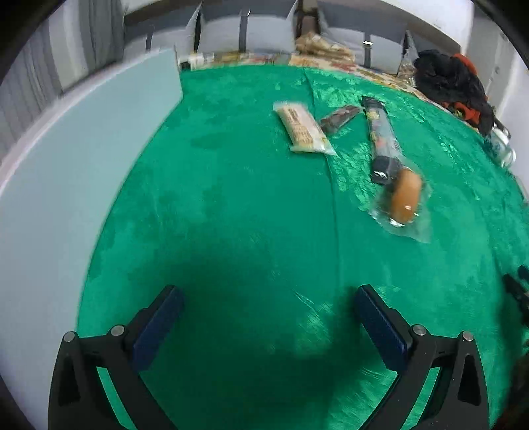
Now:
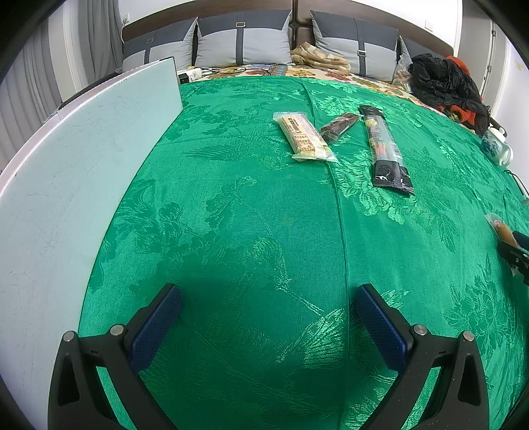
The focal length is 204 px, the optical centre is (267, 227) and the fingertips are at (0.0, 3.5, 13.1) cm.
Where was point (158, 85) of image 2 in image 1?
[158, 73]
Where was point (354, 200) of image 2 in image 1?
[350, 195]
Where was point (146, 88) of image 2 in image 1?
[145, 77]
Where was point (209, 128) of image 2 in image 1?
[208, 117]
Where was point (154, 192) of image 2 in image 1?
[153, 181]
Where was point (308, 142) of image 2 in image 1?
[307, 134]
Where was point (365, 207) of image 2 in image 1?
[360, 201]
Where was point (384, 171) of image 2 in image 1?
[383, 167]
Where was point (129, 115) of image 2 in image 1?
[129, 104]
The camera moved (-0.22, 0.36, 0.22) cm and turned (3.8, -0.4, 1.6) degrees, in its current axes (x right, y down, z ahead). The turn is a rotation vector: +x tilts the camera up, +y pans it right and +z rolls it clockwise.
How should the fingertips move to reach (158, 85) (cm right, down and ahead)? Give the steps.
Same point in image 1: (158, 73)
Lens distortion: too large to triangulate
Depth ~ 18.4 cm
Right of the camera ~ -13.9 cm
Down from the camera ~ -18.1 cm
From the fingertips = (right, down, depth) - fingertips = (-13.9, -18.1, 18.4) - (0.0, 3.5, 13.1) = (-13.9, -21.6, 5.3) cm
Would the fingertips close on that exact spot? no
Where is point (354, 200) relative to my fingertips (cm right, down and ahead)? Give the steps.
Same point in image 1: (350, 195)
Lens distortion: small
With the camera's turn undone = (350, 195) rotated by (-3.8, 0.4, -1.6) degrees = (350, 206)
Disparity in y = 206 - 200 = 6 px, too small to triangulate
Depth ~ 15.4 cm
Right of the camera ~ 7.1 cm
Down from the camera ~ -2.2 cm
From the fingertips = (right, down, depth) - fingertips = (7.1, -2.2, 15.4) - (0.0, 3.5, 13.1) = (7.1, -5.7, 2.3) cm
Would the fingertips close on that exact spot? no
